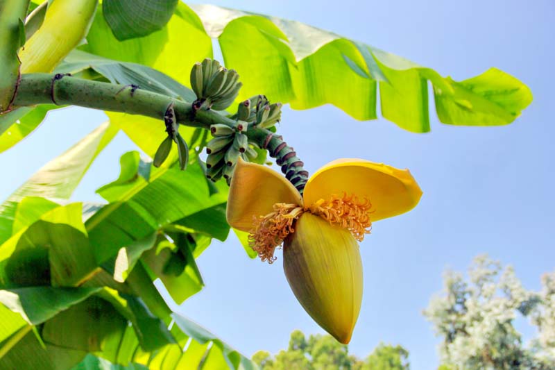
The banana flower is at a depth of 110.9 cm.
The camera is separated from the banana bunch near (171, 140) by 117.2 cm.
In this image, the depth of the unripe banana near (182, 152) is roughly 117.5 cm.
